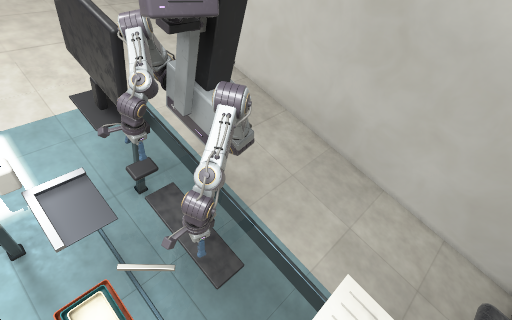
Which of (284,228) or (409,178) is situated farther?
(409,178)

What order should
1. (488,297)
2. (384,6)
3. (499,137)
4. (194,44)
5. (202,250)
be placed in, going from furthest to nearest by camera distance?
(488,297)
(384,6)
(499,137)
(194,44)
(202,250)

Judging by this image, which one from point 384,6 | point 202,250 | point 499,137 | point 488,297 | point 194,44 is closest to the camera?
point 202,250

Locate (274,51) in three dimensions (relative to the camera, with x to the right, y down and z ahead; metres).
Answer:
(0.176, -1.034, 2.761)

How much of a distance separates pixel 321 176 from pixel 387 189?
60.3cm

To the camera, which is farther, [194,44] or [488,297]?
[488,297]

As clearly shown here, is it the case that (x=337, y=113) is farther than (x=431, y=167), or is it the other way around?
(x=337, y=113)

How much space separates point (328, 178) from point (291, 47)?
1216 mm

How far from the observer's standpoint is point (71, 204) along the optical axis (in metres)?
1.01

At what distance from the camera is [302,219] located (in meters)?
2.15

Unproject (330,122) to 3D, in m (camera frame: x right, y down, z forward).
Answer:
(0.683, -0.344, 2.655)

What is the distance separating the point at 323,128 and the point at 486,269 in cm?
168.4

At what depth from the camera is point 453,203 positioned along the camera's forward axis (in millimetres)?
2184

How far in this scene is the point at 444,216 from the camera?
2275 mm

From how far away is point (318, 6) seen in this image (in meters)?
2.27

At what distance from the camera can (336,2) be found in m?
2.16

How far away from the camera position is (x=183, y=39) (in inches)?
32.46

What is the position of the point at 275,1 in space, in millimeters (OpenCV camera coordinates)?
(170, -1381, 2523)

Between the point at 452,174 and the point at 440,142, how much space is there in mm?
257

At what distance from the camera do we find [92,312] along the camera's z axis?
0.78 meters

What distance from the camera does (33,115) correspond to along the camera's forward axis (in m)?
2.15

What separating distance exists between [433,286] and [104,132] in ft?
7.59

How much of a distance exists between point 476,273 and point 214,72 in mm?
2520
